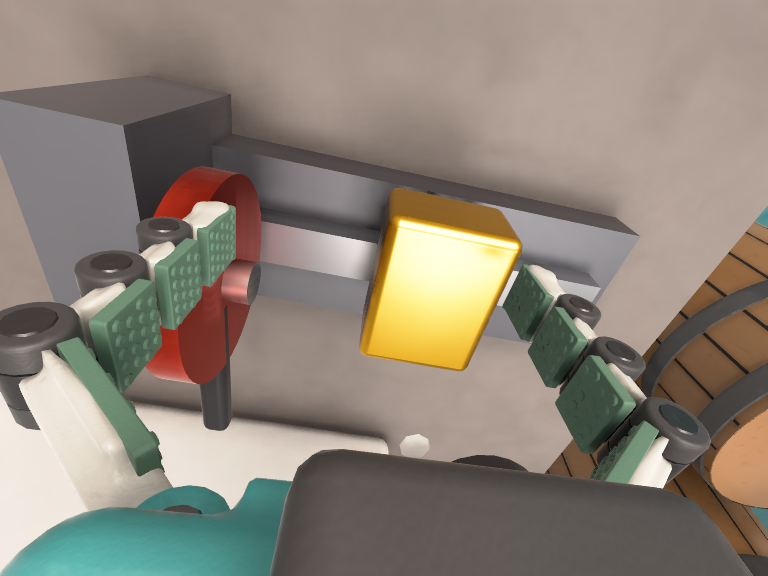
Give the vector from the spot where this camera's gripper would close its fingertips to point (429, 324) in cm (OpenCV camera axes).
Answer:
(2.8, 3.2, 5.6)

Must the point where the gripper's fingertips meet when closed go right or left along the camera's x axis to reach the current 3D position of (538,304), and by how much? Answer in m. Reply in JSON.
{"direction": "right", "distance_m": 0.059}

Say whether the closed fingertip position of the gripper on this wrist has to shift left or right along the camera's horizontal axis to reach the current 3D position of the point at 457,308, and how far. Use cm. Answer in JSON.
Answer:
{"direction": "right", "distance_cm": 4.2}

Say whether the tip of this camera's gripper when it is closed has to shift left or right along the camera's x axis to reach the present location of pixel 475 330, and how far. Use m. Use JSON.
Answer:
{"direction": "right", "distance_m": 0.054}

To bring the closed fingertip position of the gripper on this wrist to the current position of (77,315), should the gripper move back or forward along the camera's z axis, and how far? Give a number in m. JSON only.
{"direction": "back", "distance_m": 0.075}

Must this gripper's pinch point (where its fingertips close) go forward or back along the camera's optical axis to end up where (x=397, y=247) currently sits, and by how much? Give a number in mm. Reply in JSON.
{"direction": "forward", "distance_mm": 30}

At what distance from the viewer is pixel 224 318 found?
0.186m

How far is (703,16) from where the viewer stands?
0.695 feet

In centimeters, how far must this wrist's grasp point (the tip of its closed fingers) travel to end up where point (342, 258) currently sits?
10.0

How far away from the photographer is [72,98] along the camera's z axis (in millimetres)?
160

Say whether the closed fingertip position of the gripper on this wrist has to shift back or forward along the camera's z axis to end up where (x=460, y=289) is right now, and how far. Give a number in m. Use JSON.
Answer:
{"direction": "forward", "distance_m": 0.043}

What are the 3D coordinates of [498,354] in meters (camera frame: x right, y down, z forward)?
(0.115, 0.067, 0.363)

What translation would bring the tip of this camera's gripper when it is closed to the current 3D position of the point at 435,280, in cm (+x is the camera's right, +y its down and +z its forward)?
(2.9, 0.8, 4.0)

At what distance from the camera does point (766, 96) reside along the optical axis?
0.234 meters

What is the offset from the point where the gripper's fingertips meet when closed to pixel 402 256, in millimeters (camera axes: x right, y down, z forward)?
(11, -4, 33)

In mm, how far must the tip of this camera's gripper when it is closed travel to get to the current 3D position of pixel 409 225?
33

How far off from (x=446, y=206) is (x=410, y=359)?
93 mm

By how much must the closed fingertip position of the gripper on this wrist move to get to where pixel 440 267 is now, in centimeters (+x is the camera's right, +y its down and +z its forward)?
(3.1, 0.1, 3.6)

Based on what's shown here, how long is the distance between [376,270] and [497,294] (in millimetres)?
66

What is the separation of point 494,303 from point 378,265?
0.067 m
